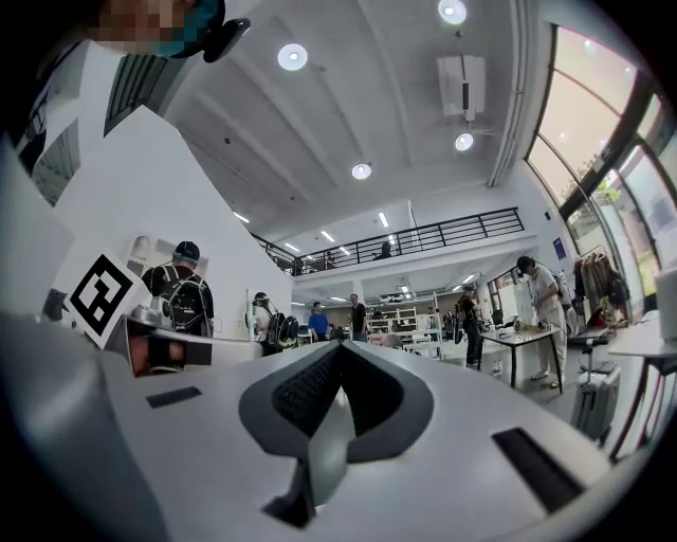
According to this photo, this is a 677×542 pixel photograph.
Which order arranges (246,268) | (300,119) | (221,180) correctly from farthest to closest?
(221,180) → (300,119) → (246,268)

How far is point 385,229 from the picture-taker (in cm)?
770.2

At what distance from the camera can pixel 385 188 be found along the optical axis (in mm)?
5334

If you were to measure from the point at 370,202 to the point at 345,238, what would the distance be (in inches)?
125.26

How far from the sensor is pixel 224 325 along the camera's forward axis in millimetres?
1928

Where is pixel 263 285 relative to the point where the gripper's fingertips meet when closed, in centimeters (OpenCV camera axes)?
(-144.9, 31.1, 269.3)

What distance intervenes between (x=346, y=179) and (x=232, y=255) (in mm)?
5116

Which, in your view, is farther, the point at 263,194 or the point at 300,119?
the point at 263,194

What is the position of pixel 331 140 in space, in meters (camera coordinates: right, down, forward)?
(-0.331, -4.015, 4.342)

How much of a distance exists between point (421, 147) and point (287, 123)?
4.249 meters

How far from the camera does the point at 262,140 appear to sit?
4149 millimetres

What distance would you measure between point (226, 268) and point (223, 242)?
40.7cm

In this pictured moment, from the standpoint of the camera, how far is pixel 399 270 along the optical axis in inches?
171.60

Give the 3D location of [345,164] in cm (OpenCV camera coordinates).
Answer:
(12.2, -363.0, 518.0)

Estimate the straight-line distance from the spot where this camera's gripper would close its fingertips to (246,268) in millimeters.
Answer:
2913

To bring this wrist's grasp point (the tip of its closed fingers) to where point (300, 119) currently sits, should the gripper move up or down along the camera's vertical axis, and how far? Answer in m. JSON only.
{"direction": "up", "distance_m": 4.363}

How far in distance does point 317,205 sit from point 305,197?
2.262 ft

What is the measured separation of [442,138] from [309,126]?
408.5 centimetres

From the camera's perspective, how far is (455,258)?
145.07 inches

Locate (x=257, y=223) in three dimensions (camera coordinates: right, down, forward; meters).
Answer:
(-4.635, -2.305, 8.048)

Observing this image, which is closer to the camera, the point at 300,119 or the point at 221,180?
the point at 300,119

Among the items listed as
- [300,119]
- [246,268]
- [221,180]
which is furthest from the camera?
[221,180]

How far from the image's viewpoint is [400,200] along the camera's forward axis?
5.077m

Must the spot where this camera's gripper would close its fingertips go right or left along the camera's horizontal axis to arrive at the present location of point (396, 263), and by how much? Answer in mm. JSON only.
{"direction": "right", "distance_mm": 1532}

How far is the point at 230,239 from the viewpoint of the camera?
2.290m

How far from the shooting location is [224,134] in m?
3.642

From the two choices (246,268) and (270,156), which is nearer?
(246,268)
